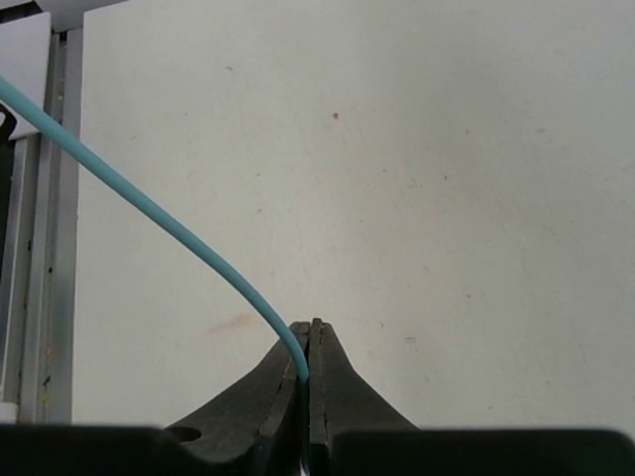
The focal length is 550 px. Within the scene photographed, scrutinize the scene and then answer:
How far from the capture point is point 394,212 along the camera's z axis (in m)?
0.371

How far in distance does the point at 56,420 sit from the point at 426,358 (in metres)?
0.222

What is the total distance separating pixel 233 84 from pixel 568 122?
271 mm

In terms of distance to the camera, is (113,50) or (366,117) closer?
(366,117)

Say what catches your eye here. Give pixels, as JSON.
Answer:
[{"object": "thin pale blue cable", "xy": [96, 164]}]

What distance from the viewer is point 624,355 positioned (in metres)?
0.289

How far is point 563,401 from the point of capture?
28.0 centimetres

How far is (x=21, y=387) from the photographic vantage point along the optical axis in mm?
339

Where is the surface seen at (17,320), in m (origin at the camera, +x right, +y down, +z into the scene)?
(-0.203, 0.056, 0.370)

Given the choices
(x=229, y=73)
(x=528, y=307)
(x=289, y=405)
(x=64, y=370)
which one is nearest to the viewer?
(x=289, y=405)

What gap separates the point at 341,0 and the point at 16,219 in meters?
0.345

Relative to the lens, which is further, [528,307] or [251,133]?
[251,133]

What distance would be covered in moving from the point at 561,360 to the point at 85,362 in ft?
0.924

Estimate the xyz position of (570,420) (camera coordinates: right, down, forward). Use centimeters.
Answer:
(13.1, 9.5, 27.3)

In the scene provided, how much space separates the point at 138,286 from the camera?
1.198 ft

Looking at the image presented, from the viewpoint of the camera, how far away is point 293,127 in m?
0.435

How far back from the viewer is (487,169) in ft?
1.253

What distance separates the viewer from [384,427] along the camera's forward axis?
76 millimetres
